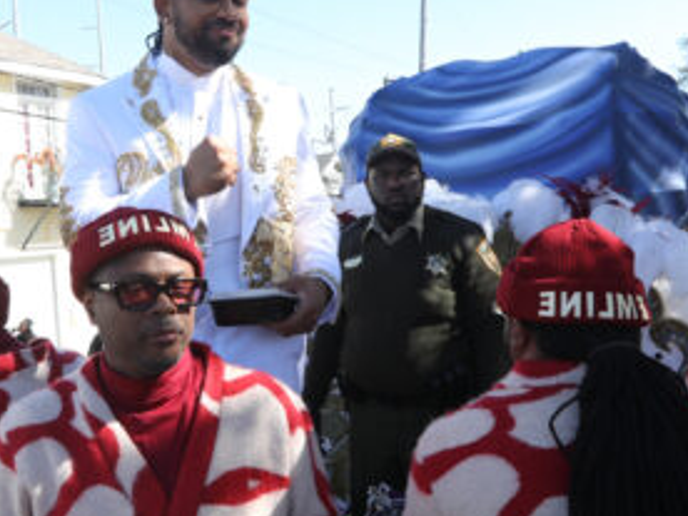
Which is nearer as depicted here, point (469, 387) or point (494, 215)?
point (469, 387)

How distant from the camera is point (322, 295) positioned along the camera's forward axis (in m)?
2.72

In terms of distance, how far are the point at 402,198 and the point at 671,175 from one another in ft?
8.60

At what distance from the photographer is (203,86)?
2.77 m

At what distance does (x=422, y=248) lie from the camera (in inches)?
176

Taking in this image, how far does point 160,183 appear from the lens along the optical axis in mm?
2458

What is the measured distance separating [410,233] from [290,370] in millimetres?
1745

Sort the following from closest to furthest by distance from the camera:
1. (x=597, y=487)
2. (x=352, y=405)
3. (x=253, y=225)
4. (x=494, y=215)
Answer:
(x=597, y=487), (x=253, y=225), (x=352, y=405), (x=494, y=215)

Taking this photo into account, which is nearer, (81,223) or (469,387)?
(81,223)

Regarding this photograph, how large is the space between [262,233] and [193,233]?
373 mm

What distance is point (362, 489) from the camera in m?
4.51

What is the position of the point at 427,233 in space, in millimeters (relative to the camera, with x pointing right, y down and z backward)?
(361, -118, -4527)

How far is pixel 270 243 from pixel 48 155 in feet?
67.8

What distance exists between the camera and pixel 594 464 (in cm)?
206

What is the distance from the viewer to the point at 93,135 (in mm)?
2635

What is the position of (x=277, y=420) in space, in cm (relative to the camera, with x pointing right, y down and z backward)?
(-15, 35, -215)

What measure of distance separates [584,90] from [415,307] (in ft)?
8.57

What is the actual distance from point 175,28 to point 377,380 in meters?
2.15

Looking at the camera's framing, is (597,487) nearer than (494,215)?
Yes

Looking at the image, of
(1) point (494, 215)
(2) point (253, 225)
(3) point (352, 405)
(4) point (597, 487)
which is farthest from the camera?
(1) point (494, 215)

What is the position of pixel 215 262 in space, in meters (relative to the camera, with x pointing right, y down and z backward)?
(-0.36, 0.01, -2.74)

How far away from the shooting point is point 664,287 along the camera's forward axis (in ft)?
17.3

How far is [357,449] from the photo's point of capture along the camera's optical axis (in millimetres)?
4555
